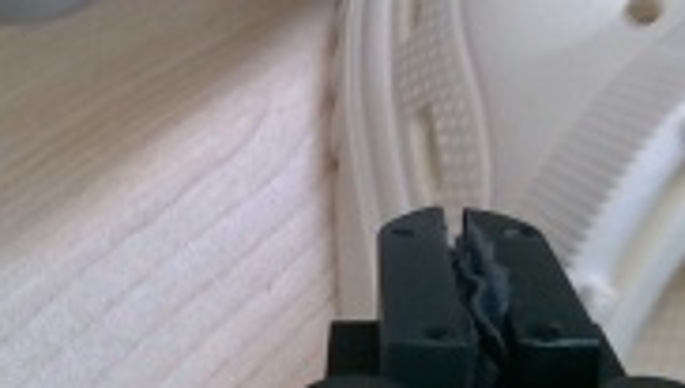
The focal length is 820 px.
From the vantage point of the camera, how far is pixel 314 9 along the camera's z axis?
202 millimetres

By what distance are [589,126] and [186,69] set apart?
0.102 meters

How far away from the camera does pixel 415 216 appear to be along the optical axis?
11.2 centimetres

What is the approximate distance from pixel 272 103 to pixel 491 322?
0.112m

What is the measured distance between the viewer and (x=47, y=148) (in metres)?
0.172

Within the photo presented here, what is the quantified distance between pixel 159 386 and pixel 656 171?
0.337ft

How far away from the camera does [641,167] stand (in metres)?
0.097

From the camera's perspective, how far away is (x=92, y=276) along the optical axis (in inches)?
6.43

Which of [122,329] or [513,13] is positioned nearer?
[513,13]

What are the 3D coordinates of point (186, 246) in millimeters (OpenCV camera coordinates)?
(-32, 11, 170)

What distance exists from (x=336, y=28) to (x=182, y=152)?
50 millimetres

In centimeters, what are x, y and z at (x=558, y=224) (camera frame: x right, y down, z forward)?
(2.9, 0.4, 10.7)

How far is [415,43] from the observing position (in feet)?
0.527

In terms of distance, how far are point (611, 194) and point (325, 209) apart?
91 millimetres

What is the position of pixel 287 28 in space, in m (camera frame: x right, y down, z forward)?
(-0.013, -0.039, 0.198)

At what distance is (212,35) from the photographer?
19.3 centimetres

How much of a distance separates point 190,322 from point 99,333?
1.7cm

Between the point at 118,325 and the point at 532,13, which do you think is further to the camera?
the point at 118,325

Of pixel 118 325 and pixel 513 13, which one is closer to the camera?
pixel 513 13

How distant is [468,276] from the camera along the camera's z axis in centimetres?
9.5

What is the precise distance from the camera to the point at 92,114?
17.8 centimetres

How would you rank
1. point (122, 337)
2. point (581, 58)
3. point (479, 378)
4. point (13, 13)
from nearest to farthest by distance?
point (479, 378) < point (581, 58) < point (122, 337) < point (13, 13)

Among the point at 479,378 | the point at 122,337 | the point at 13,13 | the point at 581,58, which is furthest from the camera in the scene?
the point at 13,13
